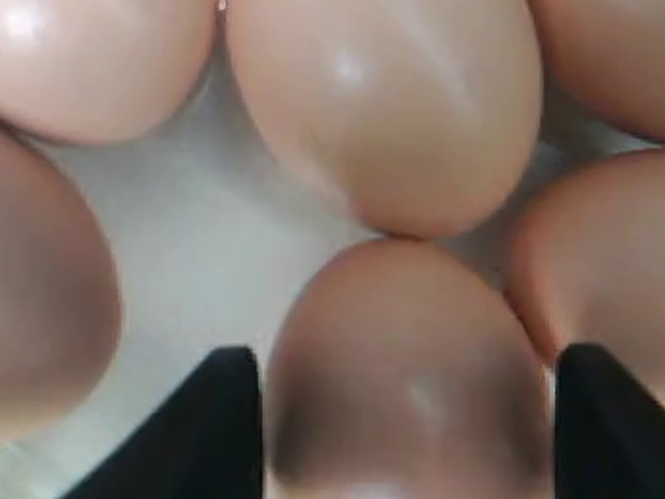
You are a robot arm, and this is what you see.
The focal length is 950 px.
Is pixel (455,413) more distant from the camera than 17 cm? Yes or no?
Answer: no
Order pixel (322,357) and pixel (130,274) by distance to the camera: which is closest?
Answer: pixel (322,357)
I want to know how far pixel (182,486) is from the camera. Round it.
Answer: 9 cm
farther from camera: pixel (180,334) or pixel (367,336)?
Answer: pixel (180,334)
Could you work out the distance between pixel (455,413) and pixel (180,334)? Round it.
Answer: 7 cm
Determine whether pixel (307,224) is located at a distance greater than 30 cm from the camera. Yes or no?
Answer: no
